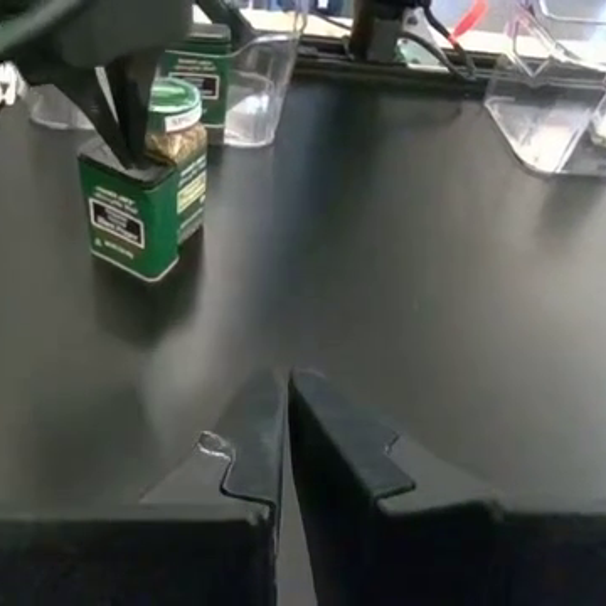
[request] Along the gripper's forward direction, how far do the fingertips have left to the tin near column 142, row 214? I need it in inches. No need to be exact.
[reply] Around 9 in to go.
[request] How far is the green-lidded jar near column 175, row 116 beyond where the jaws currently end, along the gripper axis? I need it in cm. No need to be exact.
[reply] That'd be 24 cm.
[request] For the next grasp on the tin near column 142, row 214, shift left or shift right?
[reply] Left, no doubt.
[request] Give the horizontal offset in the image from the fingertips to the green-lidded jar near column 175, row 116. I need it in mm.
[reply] Approximately 51 mm to the left.
